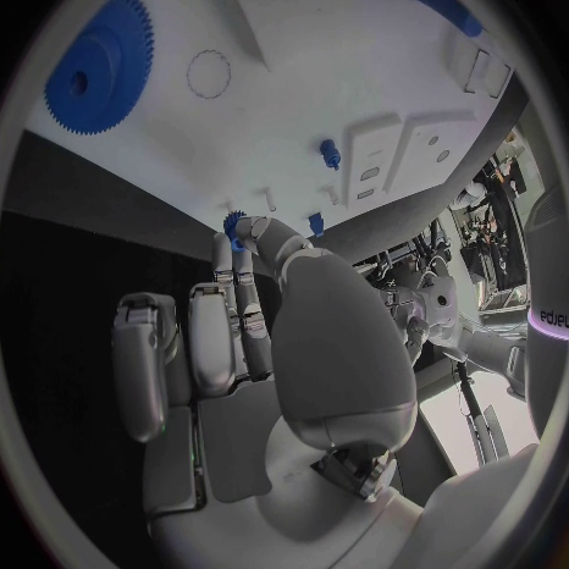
### Give the 3D distance separating pixel (279, 177) and pixel (219, 147). Use mm. Spell it out.
sixty-one millimetres

### Give the 3D distance separating pixel (341, 184) and pixel (420, 195). Use mm. Spell it out.
two hundred thirty-five millimetres

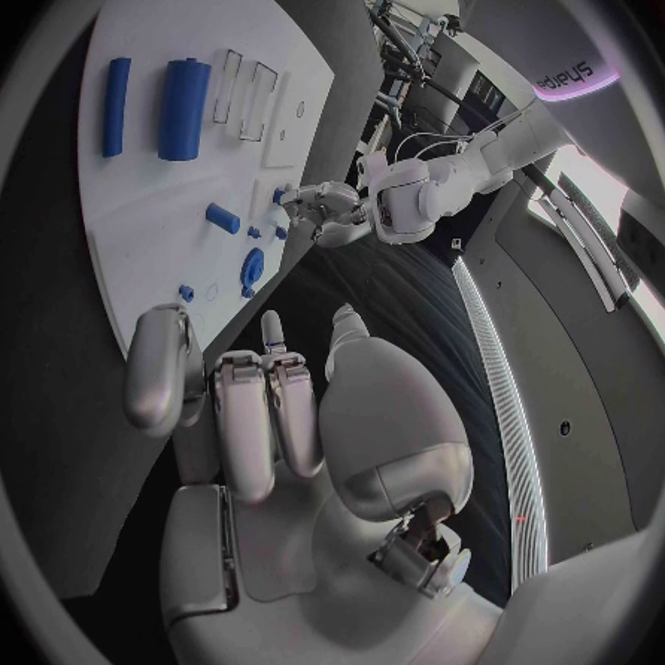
### Give the 3D distance separating pixel (331, 267) and pixel (339, 282). Use mm. Spell it out.
one hundred six millimetres

### Give the 3D distance separating pixel (449, 383) and pixel (488, 228). Use mm. Spell it out.
two thousand one hundred thirty millimetres

